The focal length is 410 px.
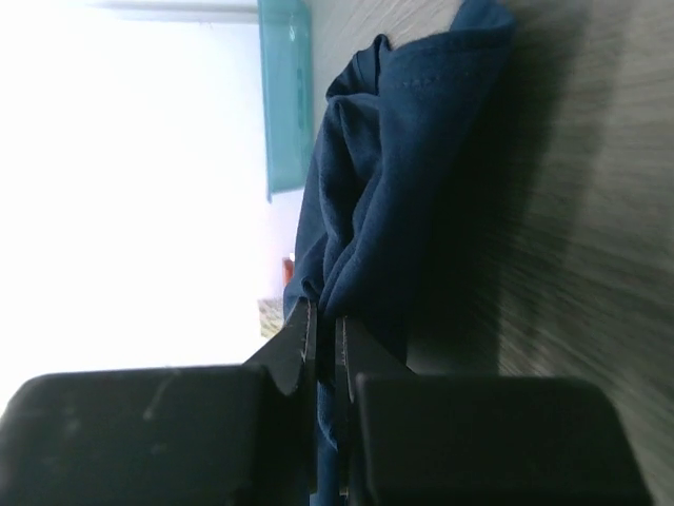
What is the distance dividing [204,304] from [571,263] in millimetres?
950

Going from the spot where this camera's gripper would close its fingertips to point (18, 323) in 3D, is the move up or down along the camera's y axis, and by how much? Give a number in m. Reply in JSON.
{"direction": "down", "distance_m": 0.134}

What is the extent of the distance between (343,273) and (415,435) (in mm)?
92

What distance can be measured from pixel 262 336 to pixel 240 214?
0.309m

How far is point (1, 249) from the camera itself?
83.9 centimetres

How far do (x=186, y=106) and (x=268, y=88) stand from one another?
29.2 cm

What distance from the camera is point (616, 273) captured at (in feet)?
0.336

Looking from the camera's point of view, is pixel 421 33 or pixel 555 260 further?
pixel 421 33

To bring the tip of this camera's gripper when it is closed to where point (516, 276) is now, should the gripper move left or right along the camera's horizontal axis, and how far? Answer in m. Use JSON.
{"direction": "right", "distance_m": 0.065}

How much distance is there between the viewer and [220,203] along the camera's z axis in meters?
0.910

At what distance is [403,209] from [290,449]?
81mm

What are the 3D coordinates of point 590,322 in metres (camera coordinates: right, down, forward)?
(0.069, 0.019, 0.112)

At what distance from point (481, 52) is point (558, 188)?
0.148 ft

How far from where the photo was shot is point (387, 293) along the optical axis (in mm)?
133

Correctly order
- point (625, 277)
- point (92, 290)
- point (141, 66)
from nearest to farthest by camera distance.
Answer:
point (625, 277), point (141, 66), point (92, 290)

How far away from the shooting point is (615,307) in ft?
0.339

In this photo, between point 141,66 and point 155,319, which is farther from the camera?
point 155,319

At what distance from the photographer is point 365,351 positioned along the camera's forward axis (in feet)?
0.298

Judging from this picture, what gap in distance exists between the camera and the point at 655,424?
0.093m

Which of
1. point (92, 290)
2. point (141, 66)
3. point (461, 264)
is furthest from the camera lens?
point (92, 290)

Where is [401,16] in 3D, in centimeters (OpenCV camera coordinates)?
(3.6, -13.4, 23.2)

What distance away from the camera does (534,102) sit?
0.129m

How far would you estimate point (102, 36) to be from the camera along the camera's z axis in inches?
30.41

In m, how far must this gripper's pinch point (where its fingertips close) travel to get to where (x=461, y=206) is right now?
0.074

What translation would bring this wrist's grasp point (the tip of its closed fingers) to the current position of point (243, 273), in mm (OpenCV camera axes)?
(-220, 31, 820)

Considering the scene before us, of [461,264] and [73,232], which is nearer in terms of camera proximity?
[461,264]

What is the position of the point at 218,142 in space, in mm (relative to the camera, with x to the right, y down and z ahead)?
(-254, -232, 871)
